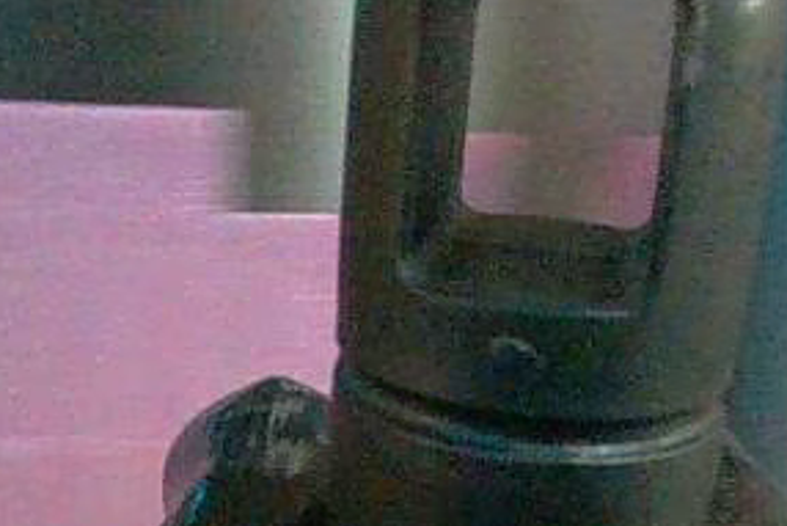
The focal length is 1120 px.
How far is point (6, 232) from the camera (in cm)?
33.6
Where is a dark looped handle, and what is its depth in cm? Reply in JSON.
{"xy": [471, 309], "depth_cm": 5.8}
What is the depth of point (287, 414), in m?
0.083
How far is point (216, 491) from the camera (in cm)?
7.3
